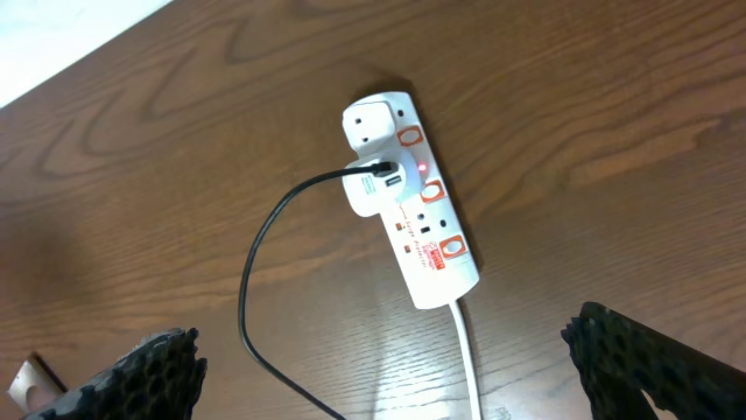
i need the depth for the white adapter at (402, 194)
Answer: 32.5 cm
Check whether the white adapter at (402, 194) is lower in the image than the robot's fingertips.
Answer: No
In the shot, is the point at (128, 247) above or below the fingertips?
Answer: Above
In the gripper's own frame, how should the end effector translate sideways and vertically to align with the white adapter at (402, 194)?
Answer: 2.7 cm right, 5.3 cm down
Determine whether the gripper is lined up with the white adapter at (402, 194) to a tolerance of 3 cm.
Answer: No
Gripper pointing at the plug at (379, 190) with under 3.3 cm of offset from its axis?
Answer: No
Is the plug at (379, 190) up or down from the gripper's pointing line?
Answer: Down
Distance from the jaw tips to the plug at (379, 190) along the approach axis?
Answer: 23.3 cm
